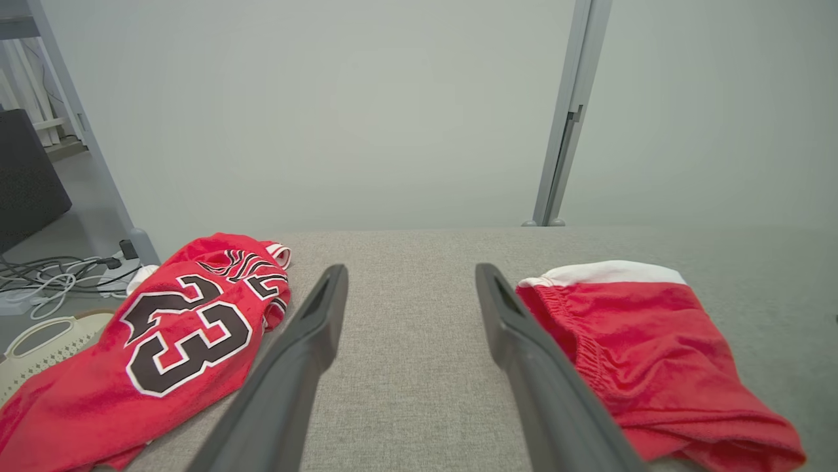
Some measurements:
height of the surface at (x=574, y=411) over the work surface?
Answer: ~15.2 cm
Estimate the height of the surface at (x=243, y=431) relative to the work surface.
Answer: ~15.1 cm
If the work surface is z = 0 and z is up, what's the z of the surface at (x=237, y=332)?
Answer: ~3.3 cm
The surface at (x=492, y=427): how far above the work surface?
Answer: ~0.0 cm
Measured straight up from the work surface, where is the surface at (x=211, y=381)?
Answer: ~1.6 cm
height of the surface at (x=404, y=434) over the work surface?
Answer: ~0.0 cm
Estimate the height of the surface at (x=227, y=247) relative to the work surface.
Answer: ~4.6 cm
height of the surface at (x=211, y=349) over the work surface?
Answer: ~3.1 cm
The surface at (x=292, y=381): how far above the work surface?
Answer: ~14.9 cm
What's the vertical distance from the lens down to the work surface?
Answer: ~20.7 cm
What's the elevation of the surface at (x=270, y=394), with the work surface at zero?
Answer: ~15.0 cm
